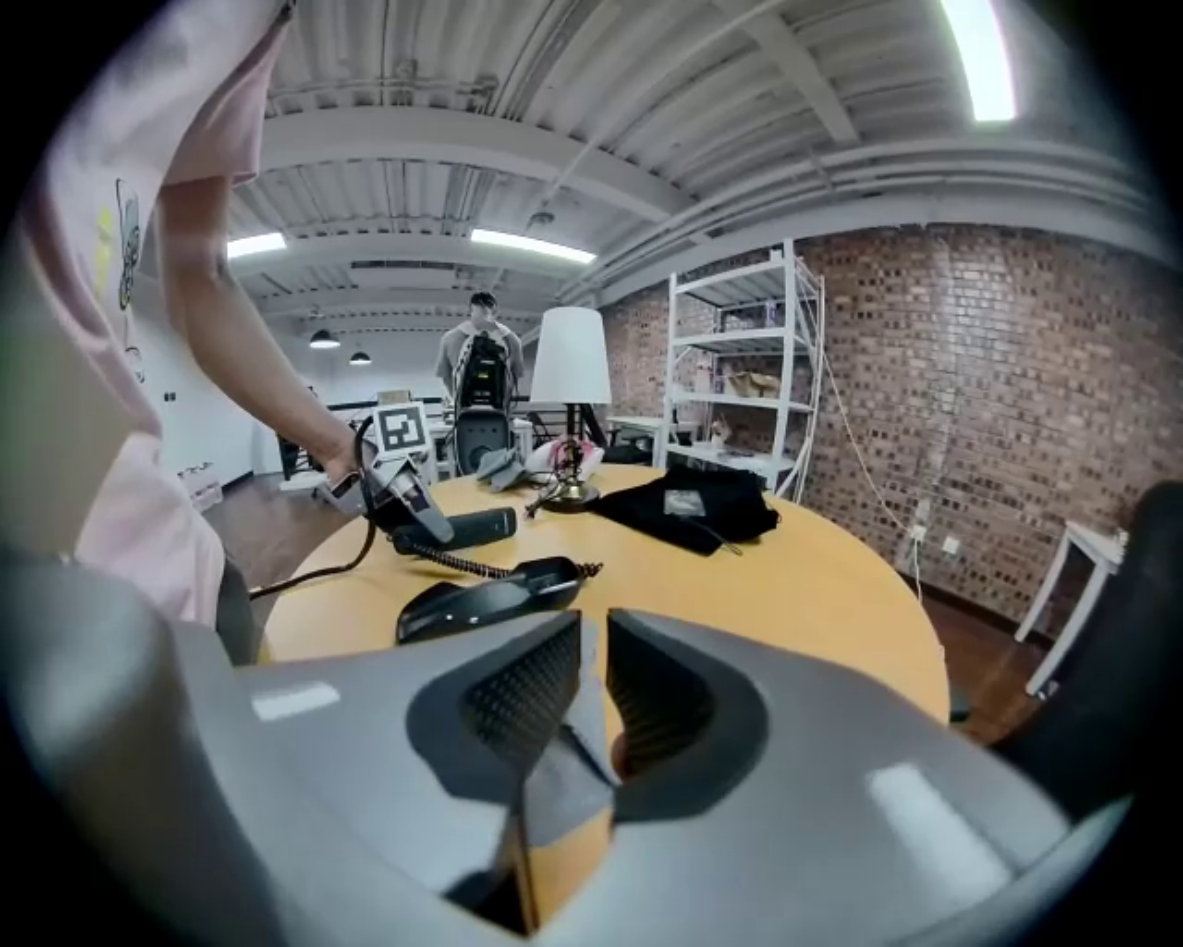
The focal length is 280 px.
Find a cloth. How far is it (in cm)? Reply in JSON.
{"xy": [736, 515], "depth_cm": 46.1}
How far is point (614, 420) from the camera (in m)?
2.985
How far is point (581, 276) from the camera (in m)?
3.259
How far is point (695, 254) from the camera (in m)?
2.335
